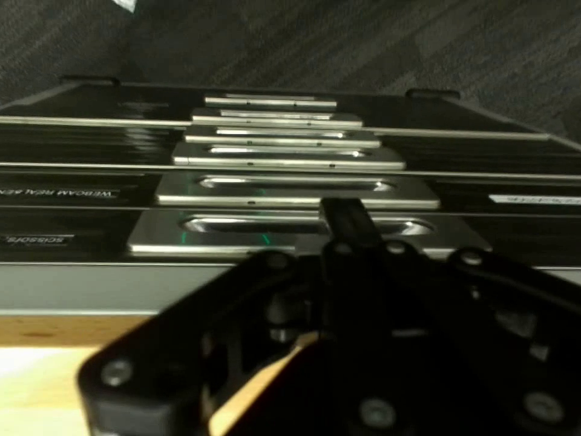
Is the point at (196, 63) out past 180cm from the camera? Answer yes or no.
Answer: No
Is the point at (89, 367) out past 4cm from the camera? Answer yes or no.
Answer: Yes
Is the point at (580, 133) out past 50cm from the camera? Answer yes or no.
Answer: Yes
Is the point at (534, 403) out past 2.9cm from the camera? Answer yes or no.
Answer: Yes
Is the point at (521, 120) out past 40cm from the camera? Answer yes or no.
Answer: Yes
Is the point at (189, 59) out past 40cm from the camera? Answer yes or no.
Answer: Yes
